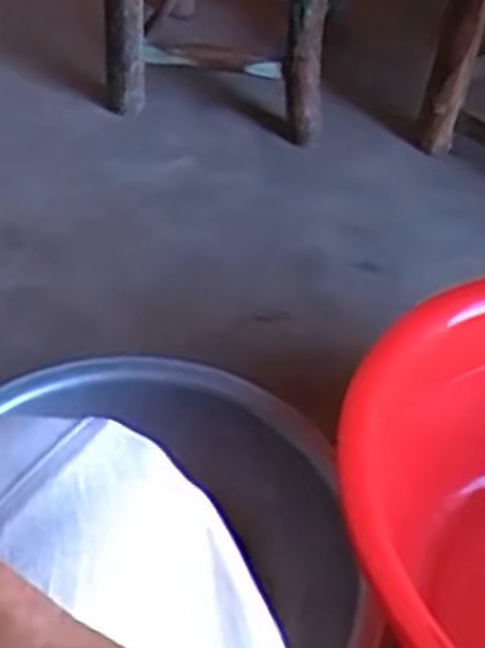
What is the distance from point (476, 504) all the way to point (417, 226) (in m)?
0.41

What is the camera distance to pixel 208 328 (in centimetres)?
105.4

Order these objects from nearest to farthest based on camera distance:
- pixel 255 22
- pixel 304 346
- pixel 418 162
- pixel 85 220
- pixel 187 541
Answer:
pixel 187 541
pixel 304 346
pixel 85 220
pixel 418 162
pixel 255 22

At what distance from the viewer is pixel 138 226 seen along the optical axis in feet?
3.71

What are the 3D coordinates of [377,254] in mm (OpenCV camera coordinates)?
(150, -79, 1143)

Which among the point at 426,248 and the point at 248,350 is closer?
the point at 248,350

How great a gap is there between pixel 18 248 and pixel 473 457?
21.07 inches

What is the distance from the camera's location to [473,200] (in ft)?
3.95

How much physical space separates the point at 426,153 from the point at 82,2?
0.60 metres

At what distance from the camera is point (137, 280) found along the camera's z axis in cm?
108.9

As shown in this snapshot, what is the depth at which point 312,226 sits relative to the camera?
116.5 centimetres

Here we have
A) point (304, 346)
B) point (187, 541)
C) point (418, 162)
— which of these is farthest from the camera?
point (418, 162)

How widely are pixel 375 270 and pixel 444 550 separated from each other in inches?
14.46

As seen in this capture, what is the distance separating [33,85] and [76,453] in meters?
1.05

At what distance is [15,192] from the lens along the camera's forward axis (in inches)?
45.59

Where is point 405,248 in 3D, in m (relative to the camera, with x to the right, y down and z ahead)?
(0.183, -0.087, 1.155)

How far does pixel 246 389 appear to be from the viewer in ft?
2.76

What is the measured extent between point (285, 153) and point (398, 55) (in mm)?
229

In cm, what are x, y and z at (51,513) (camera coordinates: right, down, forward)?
(-5.7, 5.6, 30.6)

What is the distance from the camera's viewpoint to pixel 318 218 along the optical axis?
1.18 metres

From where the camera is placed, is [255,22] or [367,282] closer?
[367,282]

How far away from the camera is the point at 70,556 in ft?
0.99
